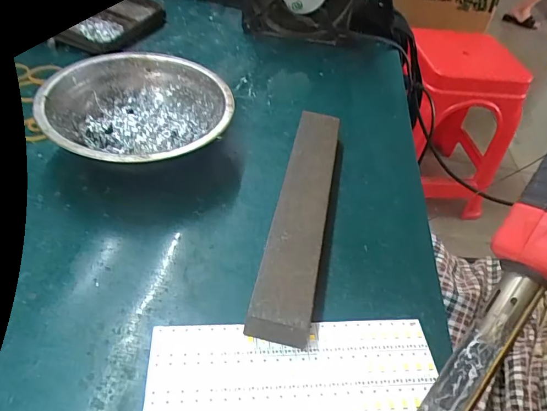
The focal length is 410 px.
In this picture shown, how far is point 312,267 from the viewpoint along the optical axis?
0.22 metres

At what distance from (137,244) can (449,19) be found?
1304 mm

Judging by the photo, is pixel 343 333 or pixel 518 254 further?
pixel 343 333

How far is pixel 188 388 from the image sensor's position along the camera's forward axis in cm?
19.0

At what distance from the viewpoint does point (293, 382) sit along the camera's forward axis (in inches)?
7.78

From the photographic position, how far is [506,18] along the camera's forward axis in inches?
89.54

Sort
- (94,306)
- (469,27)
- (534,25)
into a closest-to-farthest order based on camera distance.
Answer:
(94,306) < (469,27) < (534,25)

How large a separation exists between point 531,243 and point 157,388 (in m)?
0.17

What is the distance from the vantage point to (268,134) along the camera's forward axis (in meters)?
0.34

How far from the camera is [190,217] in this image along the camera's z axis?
0.863ft

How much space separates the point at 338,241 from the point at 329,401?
0.331 ft

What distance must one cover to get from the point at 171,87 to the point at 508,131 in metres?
1.06

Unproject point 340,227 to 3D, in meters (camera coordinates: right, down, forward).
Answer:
(0.045, 0.015, 0.273)

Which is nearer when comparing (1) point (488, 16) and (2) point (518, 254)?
(2) point (518, 254)

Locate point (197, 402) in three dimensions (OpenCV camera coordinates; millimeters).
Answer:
(-34, 90, 186)

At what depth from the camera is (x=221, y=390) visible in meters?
0.19

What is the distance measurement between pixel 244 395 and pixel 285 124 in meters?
0.22

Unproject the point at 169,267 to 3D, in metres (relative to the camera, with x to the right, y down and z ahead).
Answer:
(-0.060, 0.036, 0.235)

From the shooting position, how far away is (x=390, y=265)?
0.844ft

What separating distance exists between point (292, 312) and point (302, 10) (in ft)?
1.16

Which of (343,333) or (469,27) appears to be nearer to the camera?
(343,333)

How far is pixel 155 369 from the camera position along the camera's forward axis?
19.5 cm

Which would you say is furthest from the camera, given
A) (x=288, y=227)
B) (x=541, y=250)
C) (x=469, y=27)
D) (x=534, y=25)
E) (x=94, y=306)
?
(x=534, y=25)
